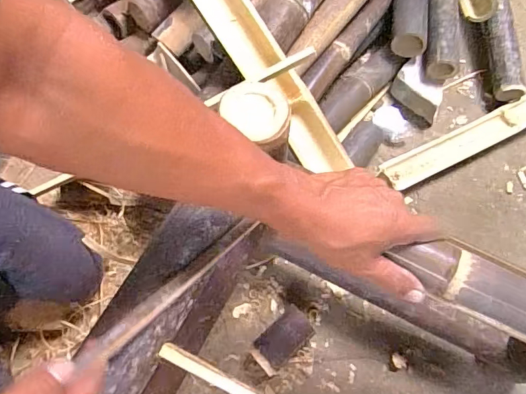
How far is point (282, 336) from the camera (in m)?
0.699
